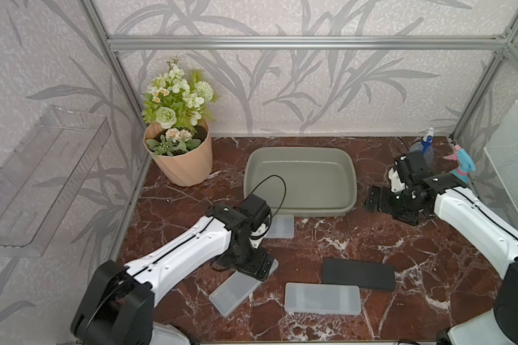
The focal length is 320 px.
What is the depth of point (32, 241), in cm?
55.3
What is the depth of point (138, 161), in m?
1.202
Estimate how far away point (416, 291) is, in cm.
86.8
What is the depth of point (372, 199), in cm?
80.5
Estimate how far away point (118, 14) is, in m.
0.910
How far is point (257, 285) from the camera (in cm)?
86.3
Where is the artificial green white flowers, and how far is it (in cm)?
(175, 104), 91.9 cm
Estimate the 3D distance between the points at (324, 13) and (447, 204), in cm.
63.5
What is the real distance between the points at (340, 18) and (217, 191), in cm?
65.9
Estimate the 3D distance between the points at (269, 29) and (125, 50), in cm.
45.4
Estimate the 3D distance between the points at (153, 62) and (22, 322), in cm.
75.9
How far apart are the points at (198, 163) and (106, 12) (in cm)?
49.2
